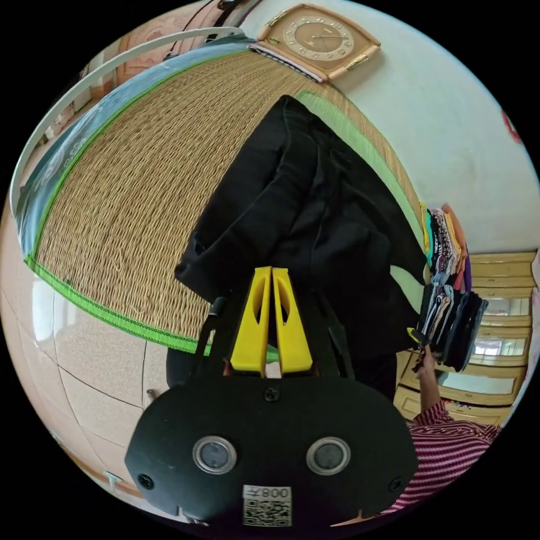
Query: Camera-wise, pixel 206,182 or pixel 160,198, which is closer?
Result: pixel 160,198
Query: Checking: how far is pixel 176,280 from my camera right now?
Result: 13.1 centimetres
Query: Find the depth of pixel 230,135.
Result: 16.4 centimetres
Query: How far away does pixel 377,151 sit from the point where this was shot?
Result: 39.2 centimetres
Query: Are the camera and pixel 178,291 separated by more than 20 centimetres?
Result: no
Query: How far from pixel 206,182 is pixel 160,198?
Result: 5.4 centimetres
Query: What's the depth of pixel 368,378 in this frame?
Result: 33.1 centimetres
